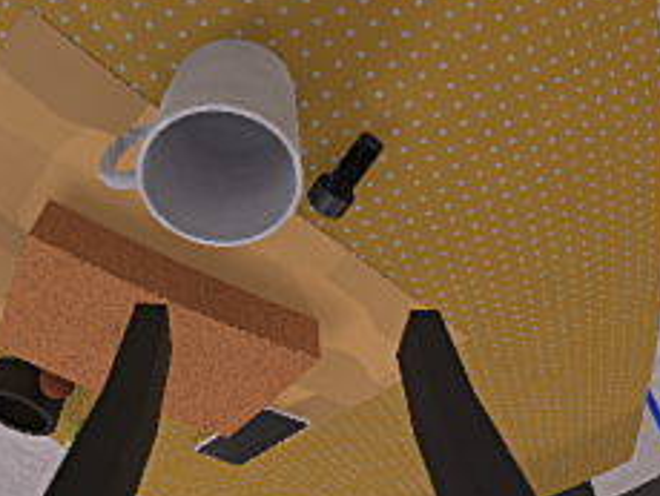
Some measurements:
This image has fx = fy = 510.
Which has the larger distance to the camera, the box at (x=93, y=305) or the phone at (x=253, y=437)? phone
How far from the camera would you say the mug at (x=219, y=153) is, in centimetres? Leave out the unit. 34.0
Which one is closer to the lens, the bolt at (x=337, y=187) or point (x=578, y=437), in this image? bolt at (x=337, y=187)
Please determine how far apart the mug at (x=219, y=153) and the box at (x=93, y=305) are. Report lengths in centimetres. Leave out the unit. 16.4
Please report the distance between the lens and point (x=251, y=184). Report lengths in centimetres. Leave out the unit. 31.1
Point (x=259, y=93) — depth, in centimetres? Leave out the unit. 24.4
How much more depth does point (x=460, y=87) have than point (x=70, y=27), in centimetres? Leave out the unit. 5.8
How far does the camera sit from point (x=575, y=41), in centimetres? Leave out the unit. 32.2
